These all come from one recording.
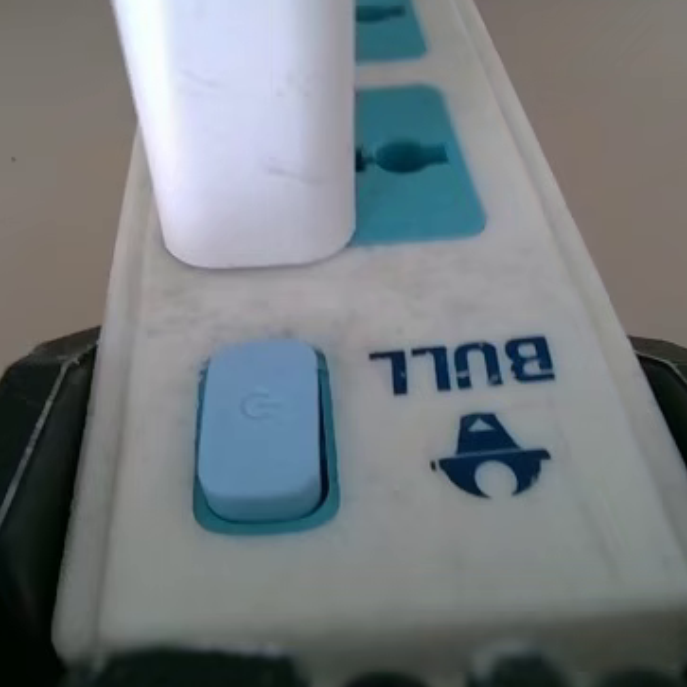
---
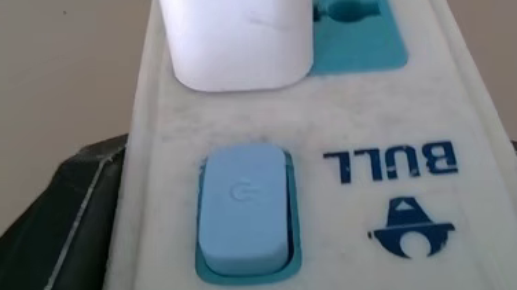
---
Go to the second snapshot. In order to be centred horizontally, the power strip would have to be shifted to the left.
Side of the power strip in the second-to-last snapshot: right.
